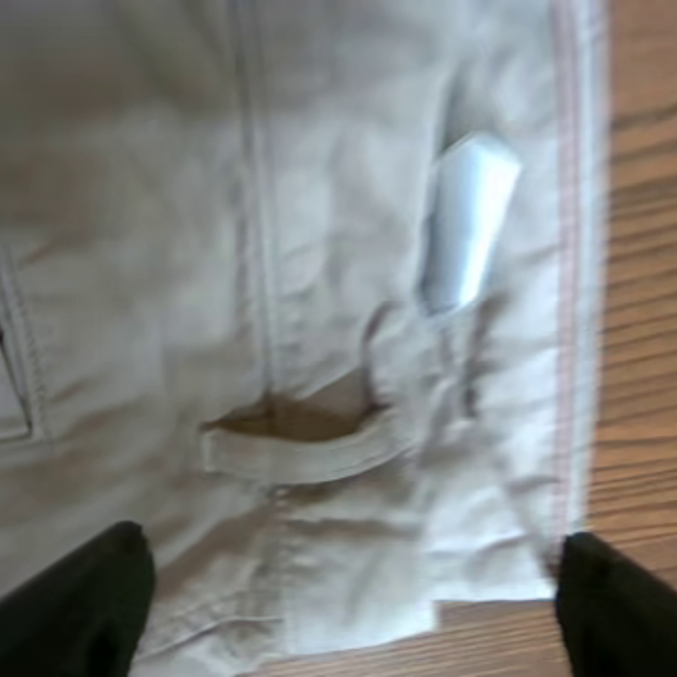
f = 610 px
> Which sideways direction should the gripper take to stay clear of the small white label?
left
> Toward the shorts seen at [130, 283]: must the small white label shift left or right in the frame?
left
